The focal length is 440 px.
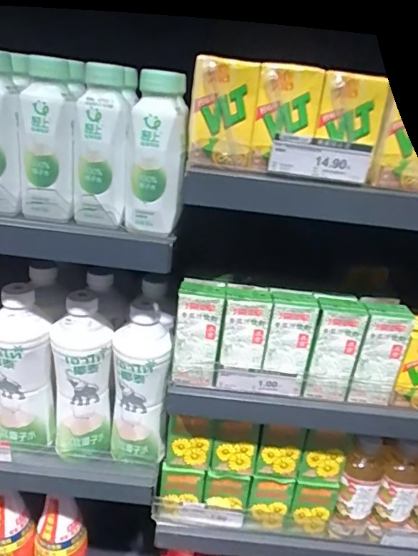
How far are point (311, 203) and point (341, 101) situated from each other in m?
0.109

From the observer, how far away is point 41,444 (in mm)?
634

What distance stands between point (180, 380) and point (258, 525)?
11.68 inches

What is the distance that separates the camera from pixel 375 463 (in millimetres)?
662

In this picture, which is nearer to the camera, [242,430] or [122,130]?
[122,130]

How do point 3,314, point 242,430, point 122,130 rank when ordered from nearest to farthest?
point 122,130 → point 3,314 → point 242,430

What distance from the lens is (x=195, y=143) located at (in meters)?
0.477

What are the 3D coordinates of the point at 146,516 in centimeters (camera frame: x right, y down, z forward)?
(-13.0, 49.4, 91.3)

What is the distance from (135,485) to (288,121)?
530 millimetres

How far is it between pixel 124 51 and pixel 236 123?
275 millimetres

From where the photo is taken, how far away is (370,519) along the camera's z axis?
688 millimetres

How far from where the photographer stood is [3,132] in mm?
477

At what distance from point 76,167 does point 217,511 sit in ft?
1.773

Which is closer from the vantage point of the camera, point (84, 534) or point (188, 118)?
point (188, 118)

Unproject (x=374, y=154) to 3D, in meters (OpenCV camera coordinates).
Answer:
(0.178, -0.133, 0.474)

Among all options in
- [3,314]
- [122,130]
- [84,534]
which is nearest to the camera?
[122,130]

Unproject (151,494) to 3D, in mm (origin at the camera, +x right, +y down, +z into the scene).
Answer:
(-84, 317, 646)

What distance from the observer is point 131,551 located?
2.985ft

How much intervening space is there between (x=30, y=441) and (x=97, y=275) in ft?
0.836

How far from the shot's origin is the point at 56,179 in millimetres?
478

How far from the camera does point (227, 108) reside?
1.532ft

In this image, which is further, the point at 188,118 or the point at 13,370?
the point at 13,370

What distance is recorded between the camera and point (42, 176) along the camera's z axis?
47.2 centimetres
